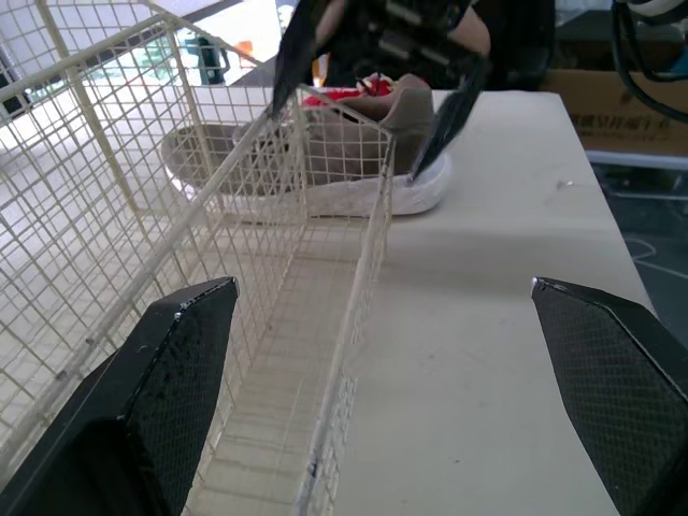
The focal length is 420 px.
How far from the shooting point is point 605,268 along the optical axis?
1.065 feet

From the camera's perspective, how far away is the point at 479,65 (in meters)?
0.213

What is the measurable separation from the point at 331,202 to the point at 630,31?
245 millimetres

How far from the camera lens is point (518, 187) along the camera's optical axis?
1.346 ft

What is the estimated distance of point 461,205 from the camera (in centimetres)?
38.8

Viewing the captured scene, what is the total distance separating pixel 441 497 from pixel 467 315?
0.121 m

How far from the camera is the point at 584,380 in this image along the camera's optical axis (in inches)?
3.05

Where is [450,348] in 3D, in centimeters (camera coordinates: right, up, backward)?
(6.8, -6.1, -27.1)

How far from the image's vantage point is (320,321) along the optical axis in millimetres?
292

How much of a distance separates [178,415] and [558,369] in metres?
0.073

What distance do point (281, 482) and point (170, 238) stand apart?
0.139m

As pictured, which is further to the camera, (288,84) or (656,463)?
(288,84)

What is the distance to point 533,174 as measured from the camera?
0.427 meters

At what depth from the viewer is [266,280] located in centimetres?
32.1

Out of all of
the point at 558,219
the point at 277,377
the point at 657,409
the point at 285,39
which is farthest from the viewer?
the point at 558,219

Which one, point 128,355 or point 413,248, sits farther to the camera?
point 413,248

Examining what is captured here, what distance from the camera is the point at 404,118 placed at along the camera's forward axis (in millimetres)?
331

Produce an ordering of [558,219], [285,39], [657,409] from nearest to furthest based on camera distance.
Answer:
1. [657,409]
2. [285,39]
3. [558,219]

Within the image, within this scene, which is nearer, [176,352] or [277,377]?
[176,352]

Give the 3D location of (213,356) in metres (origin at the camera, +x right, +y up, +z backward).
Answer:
(-0.026, -0.020, -0.082)

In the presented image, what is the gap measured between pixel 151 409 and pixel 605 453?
0.245 feet

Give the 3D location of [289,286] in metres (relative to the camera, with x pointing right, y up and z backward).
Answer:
(-0.043, -0.024, -0.320)
